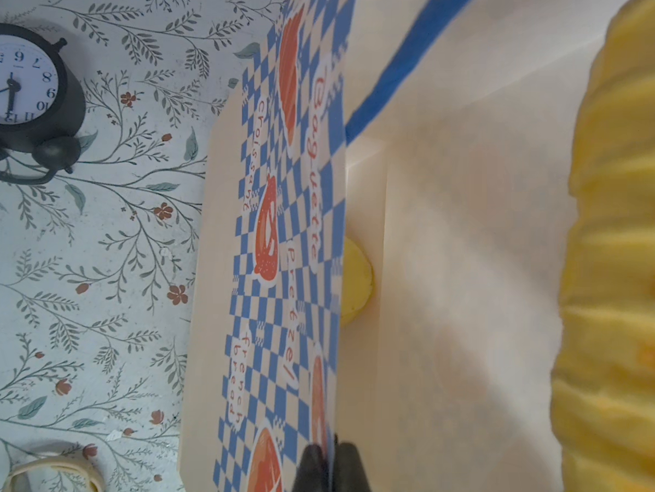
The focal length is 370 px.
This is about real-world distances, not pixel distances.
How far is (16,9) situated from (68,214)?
18.2 cm

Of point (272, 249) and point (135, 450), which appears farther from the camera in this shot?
point (135, 450)

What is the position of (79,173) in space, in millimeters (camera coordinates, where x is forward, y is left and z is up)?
(339, 225, 61)

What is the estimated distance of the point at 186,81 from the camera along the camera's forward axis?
0.373 m

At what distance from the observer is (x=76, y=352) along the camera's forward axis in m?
0.322

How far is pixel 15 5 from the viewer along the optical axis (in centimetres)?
34.1

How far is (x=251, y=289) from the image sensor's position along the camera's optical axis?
17.0 centimetres

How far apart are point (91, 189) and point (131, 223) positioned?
0.144 ft

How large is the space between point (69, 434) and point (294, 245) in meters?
0.318

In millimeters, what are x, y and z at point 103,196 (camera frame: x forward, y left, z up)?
(341, 205, 42)

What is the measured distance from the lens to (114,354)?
1.080 feet

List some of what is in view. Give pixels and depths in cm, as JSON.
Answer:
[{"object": "black alarm clock", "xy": [9, 88], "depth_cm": 30.5}]

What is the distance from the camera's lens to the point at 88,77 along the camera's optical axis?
0.350m

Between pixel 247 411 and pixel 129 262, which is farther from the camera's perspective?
pixel 129 262

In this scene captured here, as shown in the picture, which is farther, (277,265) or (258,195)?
(258,195)

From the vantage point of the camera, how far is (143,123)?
1.174ft

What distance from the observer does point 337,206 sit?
102 millimetres

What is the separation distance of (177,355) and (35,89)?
243mm
